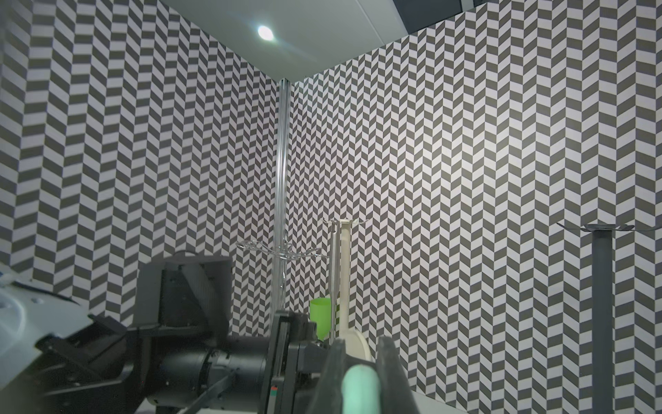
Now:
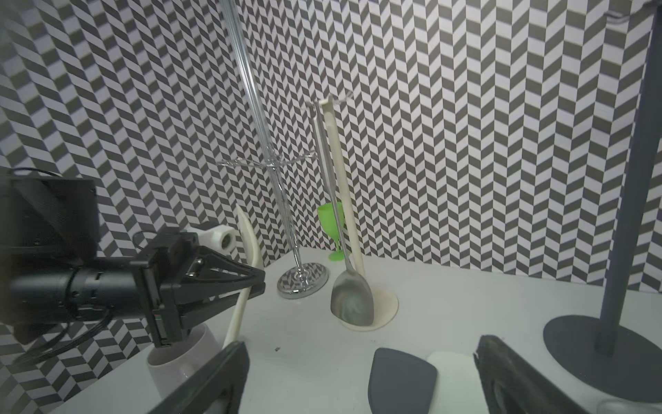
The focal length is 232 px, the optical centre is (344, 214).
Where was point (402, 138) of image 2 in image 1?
[402, 256]
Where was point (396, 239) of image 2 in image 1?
hidden
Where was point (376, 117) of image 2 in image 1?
[382, 234]
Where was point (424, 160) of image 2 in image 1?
[419, 281]
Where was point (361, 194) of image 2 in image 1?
[356, 297]
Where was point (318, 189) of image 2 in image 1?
[316, 281]
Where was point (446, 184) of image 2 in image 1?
[437, 308]
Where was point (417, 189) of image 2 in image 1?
[409, 306]
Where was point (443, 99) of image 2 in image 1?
[440, 235]
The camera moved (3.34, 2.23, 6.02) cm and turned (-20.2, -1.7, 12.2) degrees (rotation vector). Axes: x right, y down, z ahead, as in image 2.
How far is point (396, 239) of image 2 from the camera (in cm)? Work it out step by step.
In image 1: hidden, so can't triangulate
Depth: about 67.2 cm
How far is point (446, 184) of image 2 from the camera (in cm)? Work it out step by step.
In image 1: (437, 308)
Lens distortion: small, but non-square pixels can throw off triangulation
Depth: about 55.2 cm
